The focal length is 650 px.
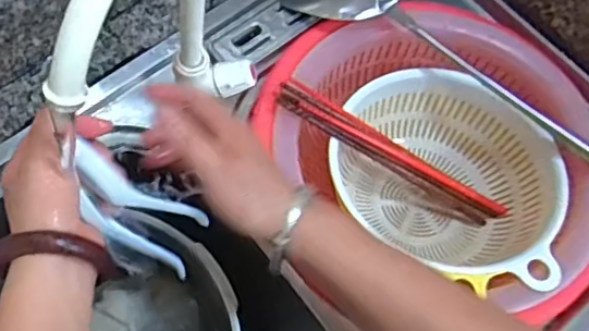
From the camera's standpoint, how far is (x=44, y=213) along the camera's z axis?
1.193ft

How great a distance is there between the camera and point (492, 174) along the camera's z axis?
0.70 m

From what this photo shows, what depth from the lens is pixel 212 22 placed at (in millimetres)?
630

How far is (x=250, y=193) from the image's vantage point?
0.43m

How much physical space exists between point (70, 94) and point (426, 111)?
460 millimetres

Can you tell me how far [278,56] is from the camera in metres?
0.63

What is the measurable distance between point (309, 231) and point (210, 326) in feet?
0.93

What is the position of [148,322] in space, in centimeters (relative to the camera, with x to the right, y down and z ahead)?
(-15.8, 16.9, 67.0)

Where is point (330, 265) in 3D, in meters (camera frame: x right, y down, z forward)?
(0.020, 0.065, 0.428)

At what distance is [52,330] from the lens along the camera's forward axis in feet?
1.08

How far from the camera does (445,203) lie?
0.67m

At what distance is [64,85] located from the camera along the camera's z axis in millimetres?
309

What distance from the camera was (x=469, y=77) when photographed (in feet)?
2.10

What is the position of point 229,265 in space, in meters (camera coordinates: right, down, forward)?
(-0.076, 0.111, 0.715)
